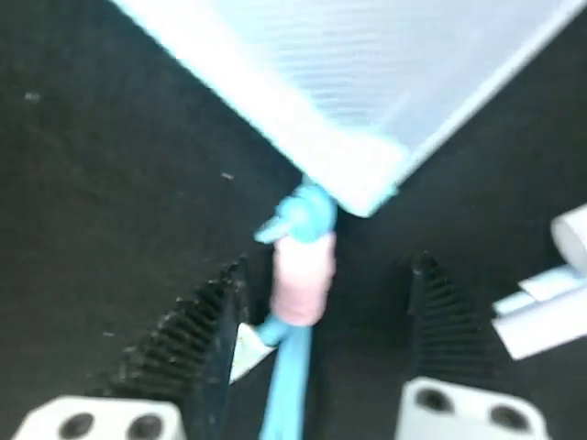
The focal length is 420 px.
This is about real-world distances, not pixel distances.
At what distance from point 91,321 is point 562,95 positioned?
0.531ft

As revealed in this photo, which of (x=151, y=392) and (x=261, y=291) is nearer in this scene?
(x=151, y=392)

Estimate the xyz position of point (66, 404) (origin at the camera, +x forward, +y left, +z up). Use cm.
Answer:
(7.1, 3.8, -3.2)

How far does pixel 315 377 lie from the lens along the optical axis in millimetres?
154

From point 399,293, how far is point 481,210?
3.8 cm

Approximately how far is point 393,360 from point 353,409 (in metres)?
0.027

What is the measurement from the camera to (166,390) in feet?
0.258

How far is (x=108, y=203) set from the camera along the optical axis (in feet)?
0.413

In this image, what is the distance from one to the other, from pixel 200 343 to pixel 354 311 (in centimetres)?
6.5

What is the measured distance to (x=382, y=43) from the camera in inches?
4.35

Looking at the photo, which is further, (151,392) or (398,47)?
(398,47)

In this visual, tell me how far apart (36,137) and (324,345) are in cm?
11.3

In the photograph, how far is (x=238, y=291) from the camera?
12.0 cm

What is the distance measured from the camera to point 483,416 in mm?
71

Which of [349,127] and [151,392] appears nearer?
[151,392]

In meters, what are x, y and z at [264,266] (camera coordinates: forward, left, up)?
(0.136, 0.008, -0.016)

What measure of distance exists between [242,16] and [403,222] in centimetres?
7.5

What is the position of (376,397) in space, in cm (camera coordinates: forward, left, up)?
(15.8, -3.3, -6.8)

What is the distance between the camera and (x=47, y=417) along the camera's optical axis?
69mm

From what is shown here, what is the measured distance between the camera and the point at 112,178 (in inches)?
4.85

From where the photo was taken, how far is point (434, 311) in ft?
0.346
